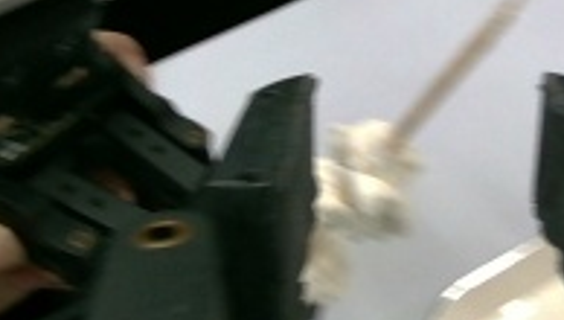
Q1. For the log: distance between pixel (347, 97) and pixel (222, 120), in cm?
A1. Around 8.5 cm, point to point.

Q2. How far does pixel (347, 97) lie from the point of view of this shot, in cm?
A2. The depth is 38.4 cm.

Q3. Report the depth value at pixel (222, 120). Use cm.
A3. Maybe 41.8 cm.

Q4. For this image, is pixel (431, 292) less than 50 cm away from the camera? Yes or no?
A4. Yes.

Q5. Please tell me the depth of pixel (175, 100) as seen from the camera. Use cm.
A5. Looks like 46.1 cm.

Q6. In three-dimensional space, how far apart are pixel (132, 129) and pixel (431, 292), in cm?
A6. Just about 13.3 cm.

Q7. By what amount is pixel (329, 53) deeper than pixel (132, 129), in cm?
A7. 19.9 cm, approximately.

